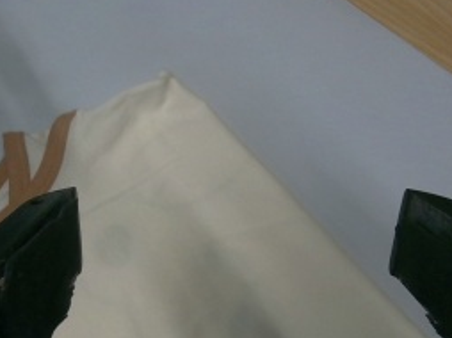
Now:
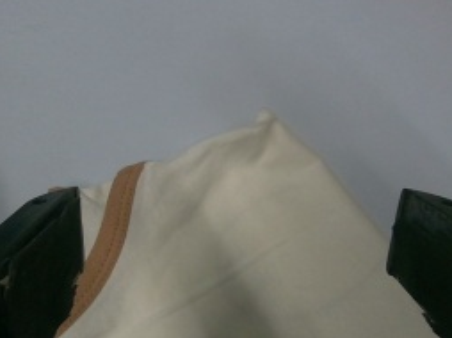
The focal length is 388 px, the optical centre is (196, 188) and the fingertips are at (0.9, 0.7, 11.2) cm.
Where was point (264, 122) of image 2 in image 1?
[163, 77]
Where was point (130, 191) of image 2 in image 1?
[65, 133]
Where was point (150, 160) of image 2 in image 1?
[79, 108]
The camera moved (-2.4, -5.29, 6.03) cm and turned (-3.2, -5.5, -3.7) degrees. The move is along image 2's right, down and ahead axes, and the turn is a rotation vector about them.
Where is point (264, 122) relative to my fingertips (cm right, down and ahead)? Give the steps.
Match in image 1: (163, 77)
Lens distortion: small
Corrected for the turn = (163, 77) rotated by (3.2, 5.5, 3.7) degrees = (208, 53)
Shift in y = 53 − 122 = -69 px
Pixels from centre = 53 − 188 = -135 px
Depth = (focal length × move down − pixels from centre × move ahead) ÷ shift = (388 × (-5.29) − (-135) × 6.03) ÷ (-69) = (-2052.52 − (-814.05)) ÷ (-69) = -1238.47 ÷ (-69) = 17.9 cm
Right of the camera = (x − centre x) × depth ÷ focal length = (264 − 196) × 17.9 ÷ 388 = 3.1 cm
Down from the camera = (y − centre y) × depth ÷ focal length = (122 − 188) × 17.9 ÷ 388 = -3.0 cm
From the fingertips = (right, down, depth) − fingertips = (3.1, -3.0, 17.9) − (0.9, 0.7, 11.2) = (2.2, -3.7, 6.7) cm
Between the fingers? no
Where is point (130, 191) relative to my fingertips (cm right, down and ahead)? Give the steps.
Match in image 1: (65, 133)
Lens distortion: small
Corrected for the turn = (65, 133) rotated by (3.2, 5.5, 3.7) degrees = (109, 105)
Shift in y = 105 − 191 = -86 px
Pixels from centre = 105 − 188 = -83 px
Depth = (focal length × move down − pixels from centre × move ahead) ÷ shift = (388 × (-5.29) − (-83) × 6.03) ÷ (-86) = (-2052.52 − (-500.49)) ÷ (-86) = -1552.03 ÷ (-86) = 18.0 cm
Right of the camera = (x − centre x) × depth ÷ focal length = (130 − 196) × 18.0 ÷ 388 = -3.1 cm
Down from the camera = (y − centre y) × depth ÷ focal length = (191 − 188) × 18.0 ÷ 388 = 0.1 cm
From the fingertips = (right, down, depth) − fingertips = (-3.1, 0.1, 18.0) − (0.9, 0.7, 11.2) = (-4.0, -0.6, 6.8) cm
Between the fingers? no
